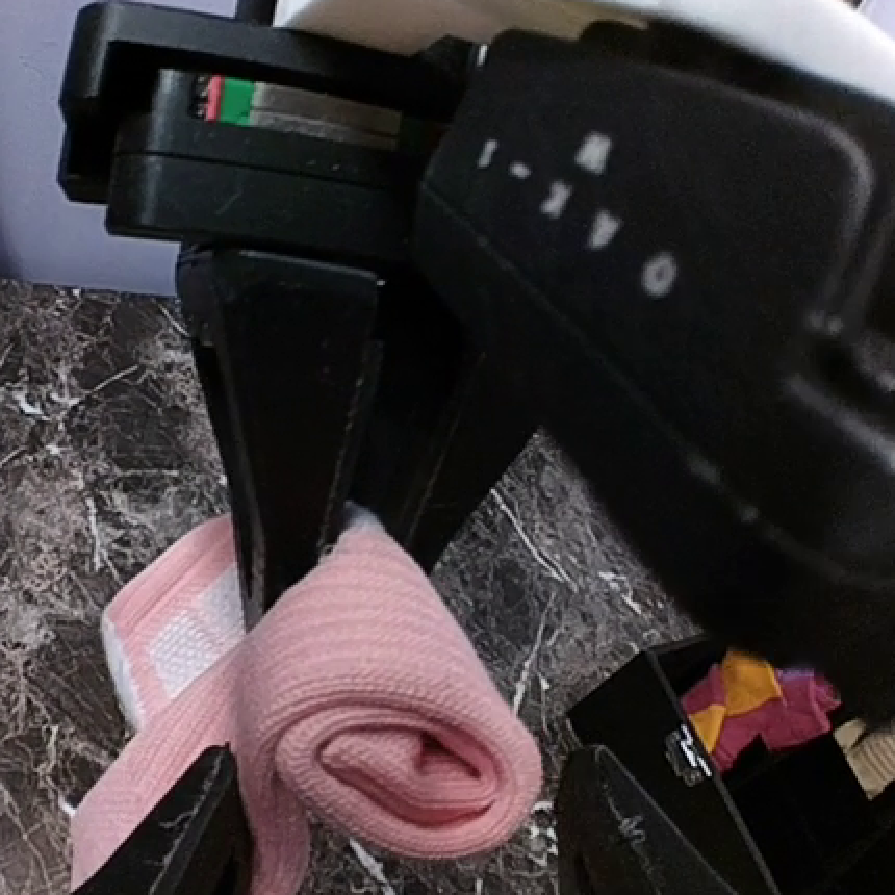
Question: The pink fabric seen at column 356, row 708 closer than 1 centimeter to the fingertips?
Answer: Nope

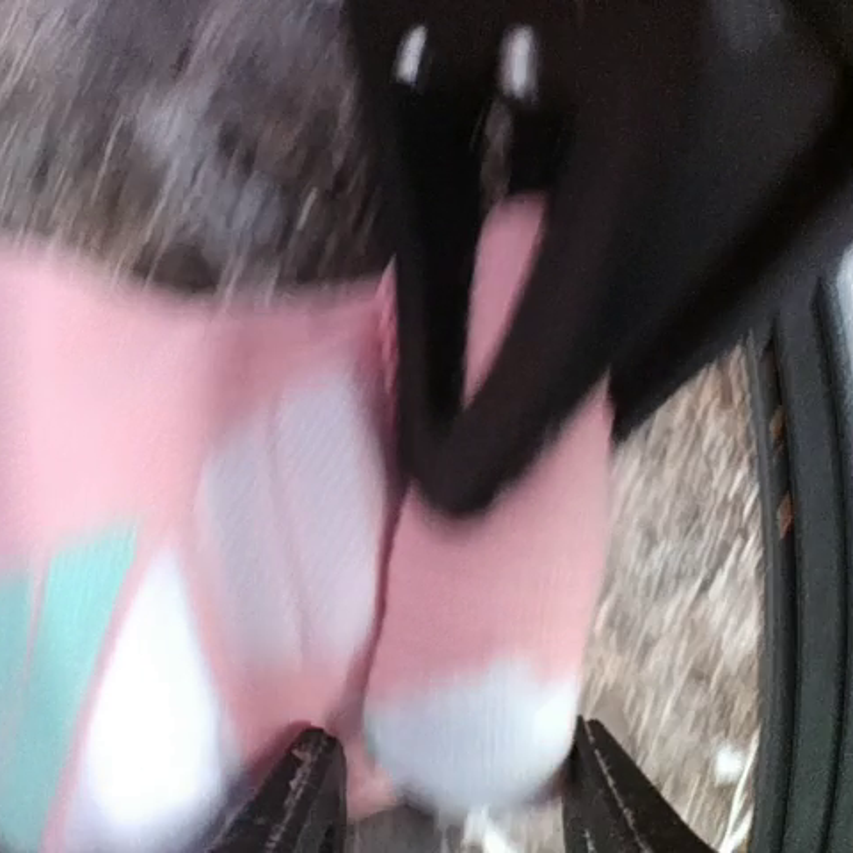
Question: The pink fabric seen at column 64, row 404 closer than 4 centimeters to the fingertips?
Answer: Nope

